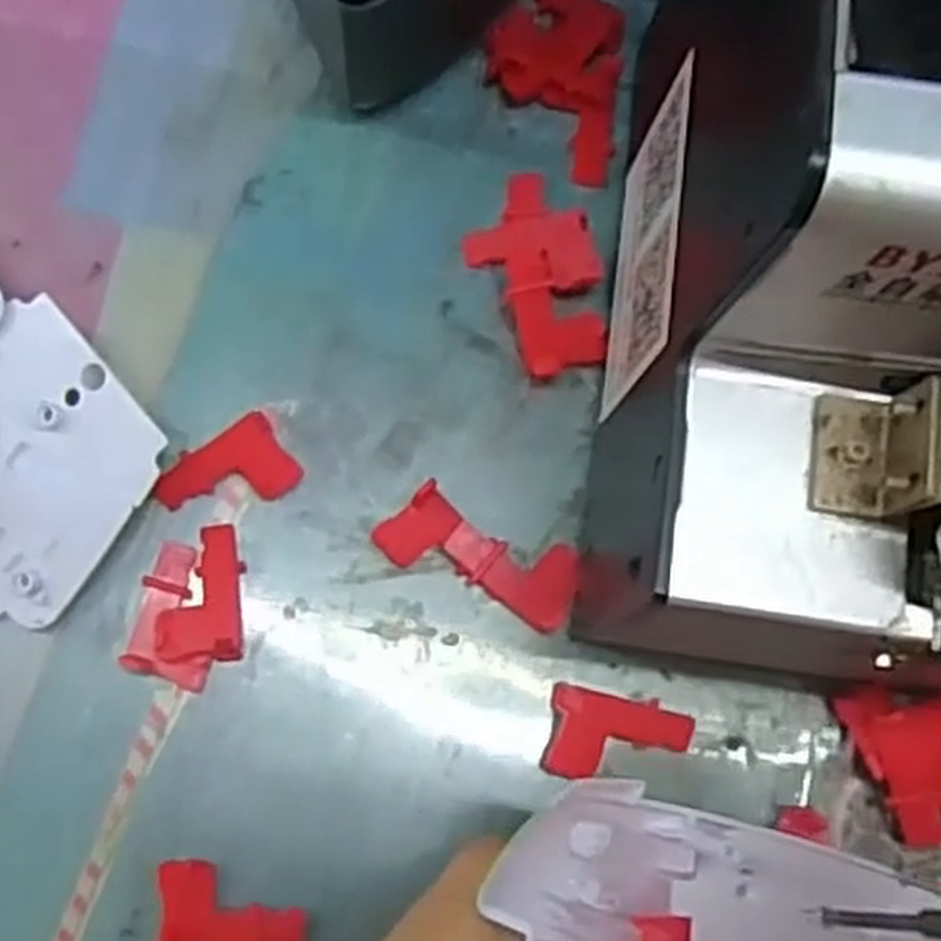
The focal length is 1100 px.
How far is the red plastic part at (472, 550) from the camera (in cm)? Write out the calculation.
Opposite edges: (374, 525), (569, 619)
Actual span ≈ 6.0 cm
Span in pixels = √((569 - 374)² + (619 - 525)²) = 216 px
Distance from the camera = focal length · actual span / span in pixels = 1100 · 6.0 / 216 = 30.6 cm
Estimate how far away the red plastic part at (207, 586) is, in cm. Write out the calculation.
Opposite edges: (209, 524), (209, 664)
Actual span ≈ 3.8 cm
Span in pixels = 664 - 524 = 140 px
Distance from the camera = focal length · actual span / span in pixels = 1100 · 3.8 / 140 = 29.9 cm
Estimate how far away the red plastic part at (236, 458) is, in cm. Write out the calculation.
Opposite edges: (153, 501), (275, 426)
Actual span ≈ 4.0 cm
Span in pixels = √((275 - 153)² + (501 - 426)²) = 143 px
Distance from the camera = focal length · actual span / span in pixels = 1100 · 4.0 / 143 = 30.8 cm
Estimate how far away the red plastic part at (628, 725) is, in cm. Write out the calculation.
Opposite edges: (550, 728), (689, 751)
Actual span ≈ 3.7 cm
Span in pixels = √((689 - 550)² + (751 - 728)²) = 141 px
Distance from the camera = focal length · actual span / span in pixels = 1100 · 3.7 / 141 = 28.9 cm
